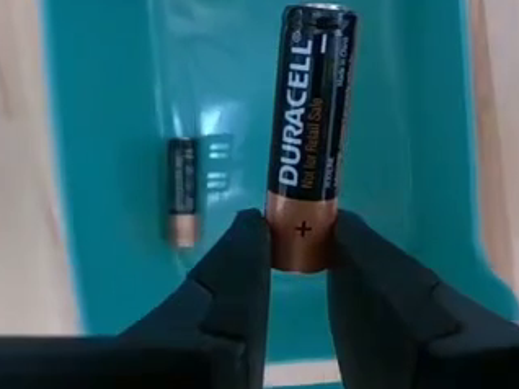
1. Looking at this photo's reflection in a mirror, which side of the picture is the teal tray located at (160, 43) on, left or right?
right
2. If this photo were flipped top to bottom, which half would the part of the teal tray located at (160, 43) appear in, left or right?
left
